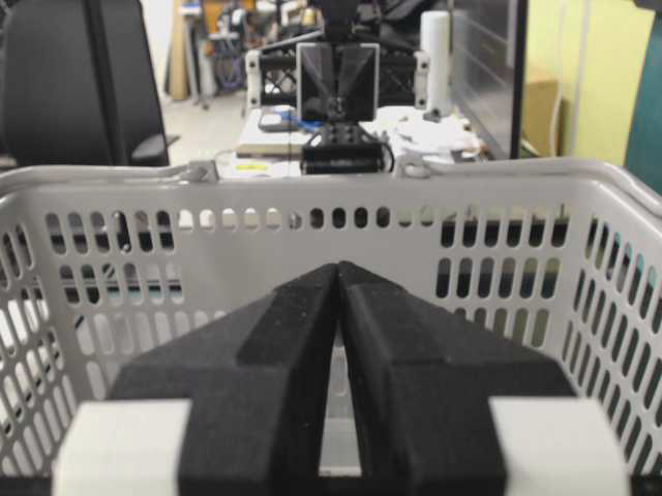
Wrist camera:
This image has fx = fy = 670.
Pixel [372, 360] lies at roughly 9.7 centimetres from the camera.
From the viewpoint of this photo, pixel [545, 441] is 7.5 centimetres away.
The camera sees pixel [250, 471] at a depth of 7.3 centimetres.
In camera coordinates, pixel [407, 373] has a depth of 8.4 centimetres.
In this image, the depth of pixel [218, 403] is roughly 8.0 centimetres.
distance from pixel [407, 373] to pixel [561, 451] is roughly 2.0 centimetres
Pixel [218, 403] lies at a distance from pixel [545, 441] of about 3.8 centimetres.
